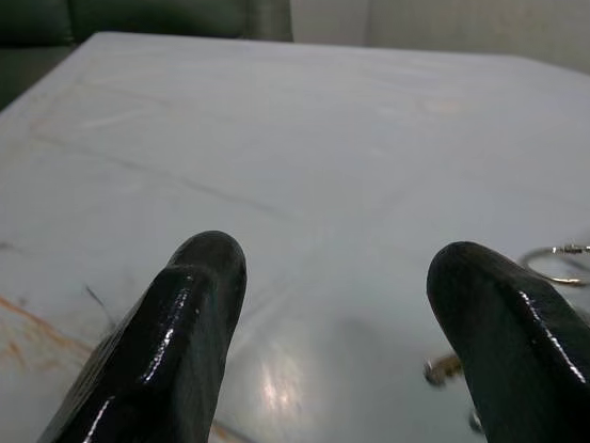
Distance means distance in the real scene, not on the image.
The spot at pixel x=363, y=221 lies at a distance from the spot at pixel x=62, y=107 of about 10.9 inches.
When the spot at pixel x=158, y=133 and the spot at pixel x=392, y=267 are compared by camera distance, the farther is the spot at pixel x=158, y=133.
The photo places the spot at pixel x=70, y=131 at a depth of 12.1 inches.
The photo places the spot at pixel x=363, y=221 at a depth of 8.7 inches.
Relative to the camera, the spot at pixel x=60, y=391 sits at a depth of 5.0 inches.
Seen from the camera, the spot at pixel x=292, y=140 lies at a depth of 12.6 inches.
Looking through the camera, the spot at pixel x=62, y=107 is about 14.0 inches away.
